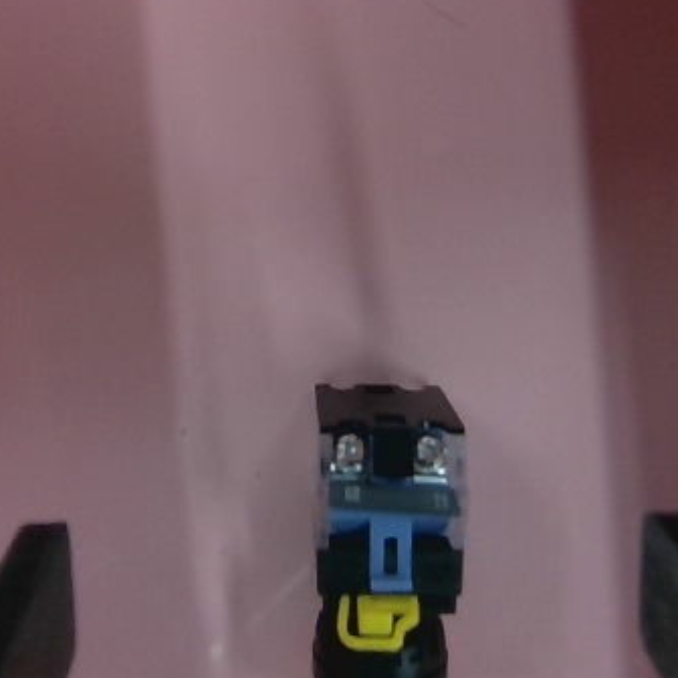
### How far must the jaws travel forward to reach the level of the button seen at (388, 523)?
2.4 cm

